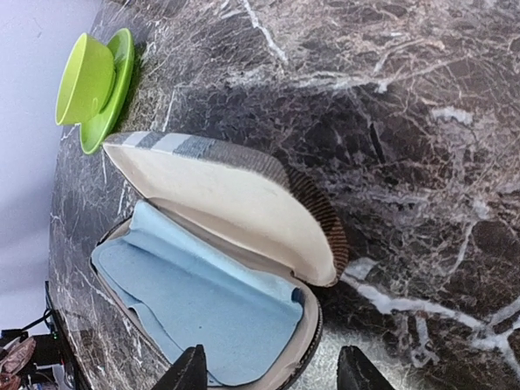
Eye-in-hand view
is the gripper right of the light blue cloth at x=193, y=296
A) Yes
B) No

A) Yes

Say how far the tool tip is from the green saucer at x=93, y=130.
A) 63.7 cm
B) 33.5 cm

B) 33.5 cm

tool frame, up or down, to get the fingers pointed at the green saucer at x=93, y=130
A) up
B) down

A) up

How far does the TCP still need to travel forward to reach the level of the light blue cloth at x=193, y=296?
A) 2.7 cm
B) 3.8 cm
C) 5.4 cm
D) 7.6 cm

B) 3.8 cm

